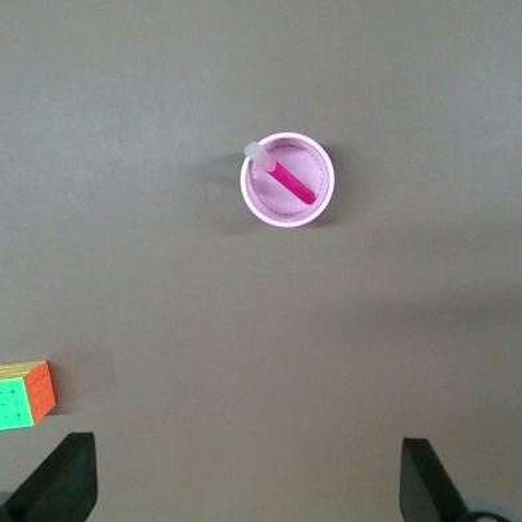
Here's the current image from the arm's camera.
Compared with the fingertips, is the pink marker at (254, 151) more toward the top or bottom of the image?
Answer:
top
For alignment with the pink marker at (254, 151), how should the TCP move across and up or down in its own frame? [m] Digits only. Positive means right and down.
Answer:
[-0.014, -0.145]
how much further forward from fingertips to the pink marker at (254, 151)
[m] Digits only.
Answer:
0.333
